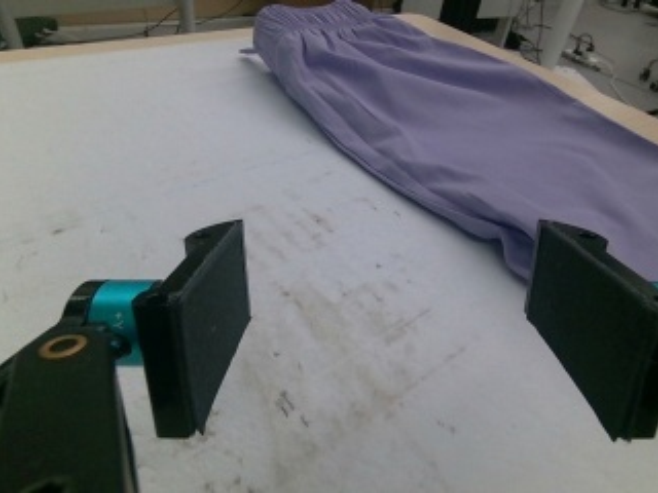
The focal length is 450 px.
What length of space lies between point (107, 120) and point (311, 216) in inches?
6.20

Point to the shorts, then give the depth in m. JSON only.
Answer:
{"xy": [488, 132], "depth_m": 0.321}

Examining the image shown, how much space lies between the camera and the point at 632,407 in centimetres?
7.4

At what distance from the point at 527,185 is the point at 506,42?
8.841ft

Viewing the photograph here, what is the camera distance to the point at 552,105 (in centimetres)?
34.2

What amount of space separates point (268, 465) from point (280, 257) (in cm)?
9.6

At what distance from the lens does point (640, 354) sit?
0.07 meters

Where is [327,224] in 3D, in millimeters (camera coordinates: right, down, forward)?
(0, -11, 237)

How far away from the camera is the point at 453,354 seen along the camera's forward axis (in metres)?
0.18

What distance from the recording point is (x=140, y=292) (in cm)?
8.0

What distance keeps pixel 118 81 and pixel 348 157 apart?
0.611 feet

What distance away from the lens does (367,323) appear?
0.627 feet

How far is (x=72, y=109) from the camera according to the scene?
299 mm

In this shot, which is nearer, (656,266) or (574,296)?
(574,296)

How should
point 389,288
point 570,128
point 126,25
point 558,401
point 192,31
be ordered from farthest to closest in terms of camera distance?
point 126,25
point 192,31
point 570,128
point 389,288
point 558,401

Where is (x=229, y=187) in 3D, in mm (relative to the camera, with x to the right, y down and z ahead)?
(-55, -33, 253)

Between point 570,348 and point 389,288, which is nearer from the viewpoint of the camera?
point 570,348

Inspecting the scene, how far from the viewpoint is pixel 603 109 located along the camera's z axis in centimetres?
42.6
